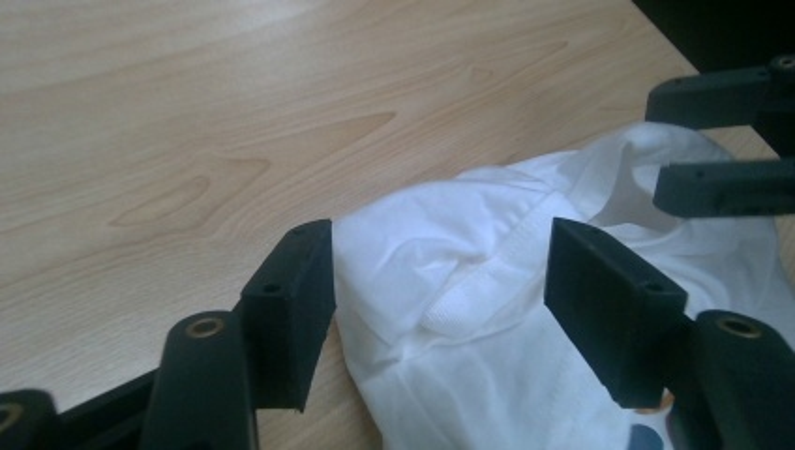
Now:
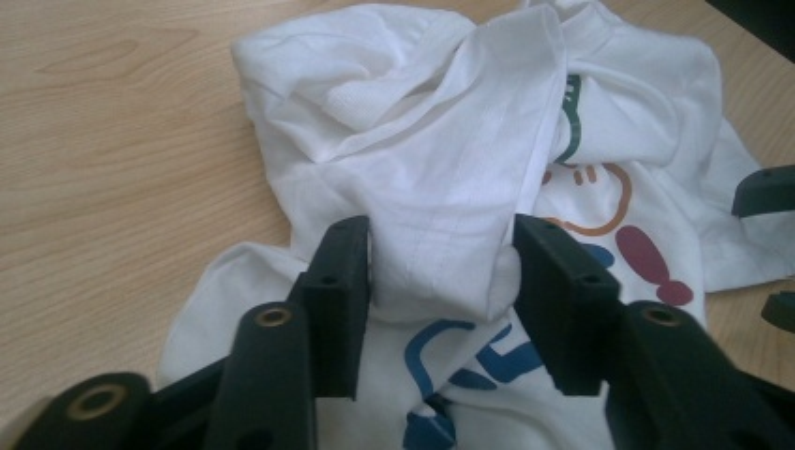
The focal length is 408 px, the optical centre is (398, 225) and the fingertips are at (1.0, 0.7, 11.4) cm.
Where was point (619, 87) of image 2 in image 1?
[688, 276]
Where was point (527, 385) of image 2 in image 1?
out of view
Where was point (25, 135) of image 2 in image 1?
[103, 311]
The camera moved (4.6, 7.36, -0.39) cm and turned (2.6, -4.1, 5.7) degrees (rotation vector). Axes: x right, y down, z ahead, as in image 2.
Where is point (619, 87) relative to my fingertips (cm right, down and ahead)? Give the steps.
Same point in image 1: (688, 276)
Lens distortion: small
Without the rotation = (688, 276) rotated by (-2.6, 4.1, -5.7) degrees = (741, 266)
Parallax in y = 266 - 87 = 179 px
Pixels from centre = 266 - 225 = 41 px
Depth = (focal length · move down - pixels from centre · move ahead) / parallax = (408 · 7.36 - 41 · (-0.39)) / 179 = (3002.88 - (-15.99)) / 179 = 3018.87 / 179 = 16.9 cm
Right of the camera ≈ 9.3 cm
Down from the camera ≈ -5.8 cm
Offset = (right, down, depth) - fingertips = (9.3, -5.8, 16.9) - (1.0, 0.7, 11.4) = (8.3, -6.5, 5.5) cm
If I closed now, would that point be between the fingertips? no
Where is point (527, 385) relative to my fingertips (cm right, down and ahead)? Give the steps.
Same point in image 1: out of view, so can't triangulate
Depth by eye ≈ 10.8 cm
Right of the camera = (x - centre x) · depth / focal length = (527 - 398) · 10.8 / 408 = 3.4 cm
Down from the camera = (y - centre y) · depth / focal length = (385 - 225) · 10.8 / 408 = 4.2 cm
Offset = (right, down, depth) - fingertips = (3.4, 4.2, 10.8) - (1.0, 0.7, 11.4) = (2.4, 3.5, -0.6) cm
If I closed now, would that point be between the fingertips? no
